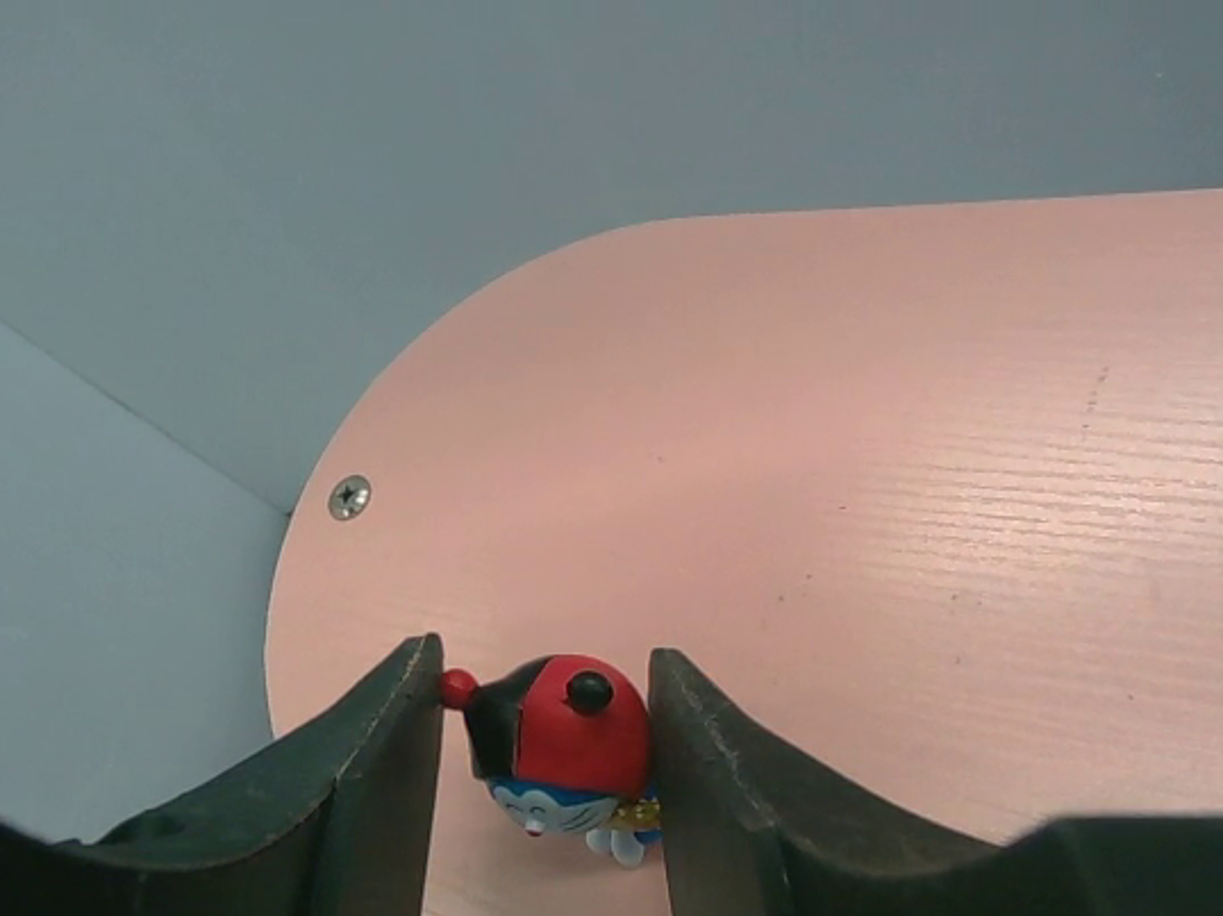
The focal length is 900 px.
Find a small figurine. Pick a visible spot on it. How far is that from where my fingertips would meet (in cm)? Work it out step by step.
Where the fingertips would meet: at (546, 661), depth ≈ 14.9 cm
Small figurine: at (560, 737), depth ≈ 13.1 cm
Forward = object depth − fingertip depth = 13.1 − 14.9 = -1.8 cm
Right of the fingertips ≈ 0.2 cm
Down from the fingertips ≈ 0.9 cm
Distance = √(forward² + right² + down²) = √((-1.8)² + 0.2² + 0.9²) = 2.0 cm
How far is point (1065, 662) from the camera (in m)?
0.14
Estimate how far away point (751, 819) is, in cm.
7.6
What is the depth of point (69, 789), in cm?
53.7
